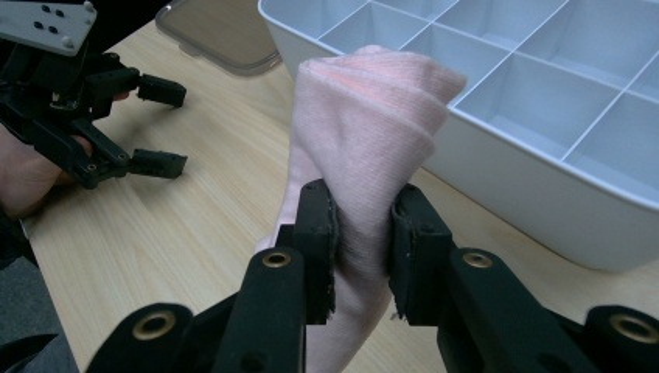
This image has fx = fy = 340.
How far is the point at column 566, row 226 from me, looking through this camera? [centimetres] 16.1
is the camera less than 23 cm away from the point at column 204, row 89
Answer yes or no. No.
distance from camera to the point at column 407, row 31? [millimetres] 260
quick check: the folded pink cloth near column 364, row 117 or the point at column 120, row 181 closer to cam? folded pink cloth near column 364, row 117
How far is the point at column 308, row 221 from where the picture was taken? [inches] 3.0
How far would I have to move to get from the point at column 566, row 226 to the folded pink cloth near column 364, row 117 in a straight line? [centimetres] 13.7
